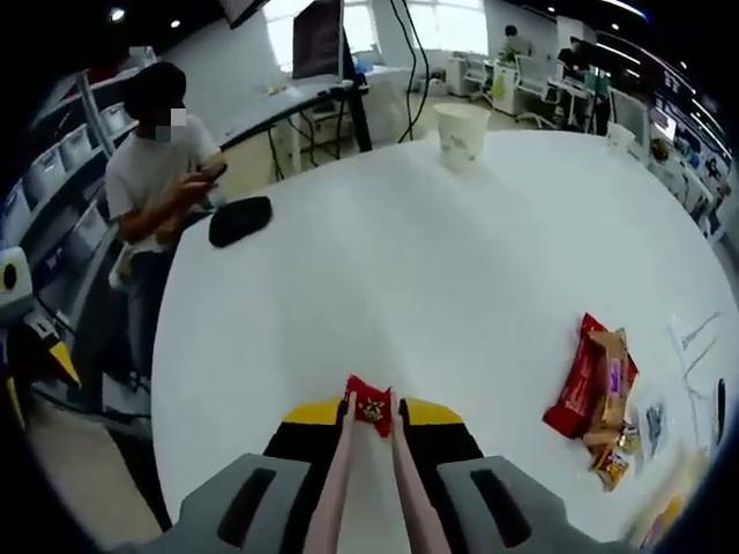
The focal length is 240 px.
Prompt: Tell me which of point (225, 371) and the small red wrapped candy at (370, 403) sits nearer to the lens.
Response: I'd say the small red wrapped candy at (370, 403).

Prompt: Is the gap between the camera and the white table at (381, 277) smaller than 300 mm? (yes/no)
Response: Yes

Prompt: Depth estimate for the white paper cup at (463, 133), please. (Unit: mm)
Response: The depth is 244 mm.

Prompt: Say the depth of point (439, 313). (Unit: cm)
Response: Point (439, 313) sits about 18.3 cm away.

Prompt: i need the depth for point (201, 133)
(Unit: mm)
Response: The depth is 613 mm.

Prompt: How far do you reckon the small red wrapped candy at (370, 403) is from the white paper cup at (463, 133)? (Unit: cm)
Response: 30.2 cm

